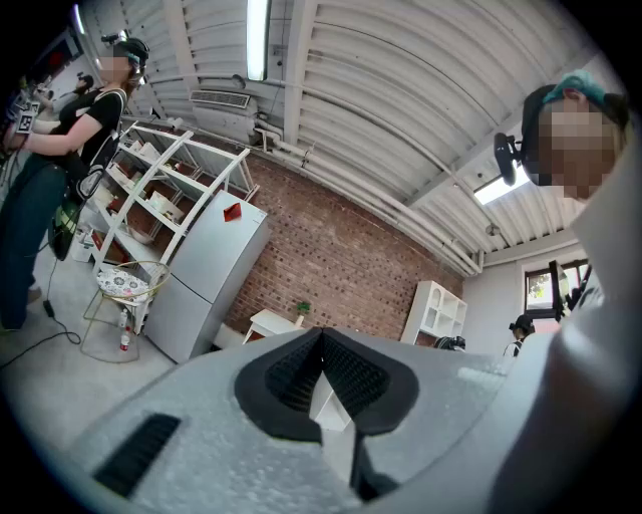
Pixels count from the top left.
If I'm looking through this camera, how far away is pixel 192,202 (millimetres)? 1491 millimetres
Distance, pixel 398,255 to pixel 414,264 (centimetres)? 33.4 centimetres
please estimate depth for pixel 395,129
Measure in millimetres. 1223 millimetres
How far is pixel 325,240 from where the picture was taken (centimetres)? 191.1 centimetres
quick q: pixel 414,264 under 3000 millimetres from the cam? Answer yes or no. Yes
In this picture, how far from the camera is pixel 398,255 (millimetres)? 2098 millimetres
